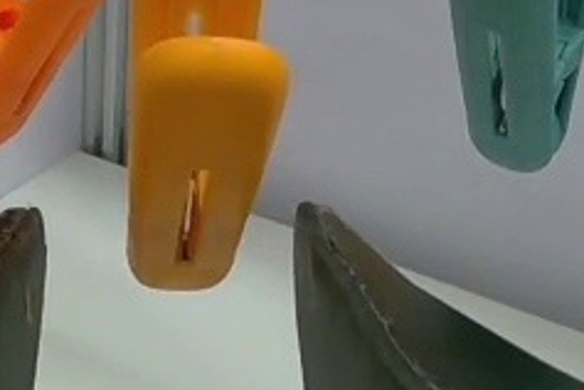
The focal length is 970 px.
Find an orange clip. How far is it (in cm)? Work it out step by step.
Position in the image: (208, 87)
Edges: (132, 73), (288, 75)
Apparent size = sqrt((288 - 132)**2 + (75 - 73)**2) = 156 px
Actual size ~ 1.6 cm
Distance from the camera = focal length * actual size / apparent size = 970 * 1.6 / 156 = 9.9 cm
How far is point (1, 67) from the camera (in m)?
0.147
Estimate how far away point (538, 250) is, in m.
0.650
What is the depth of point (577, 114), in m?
0.607
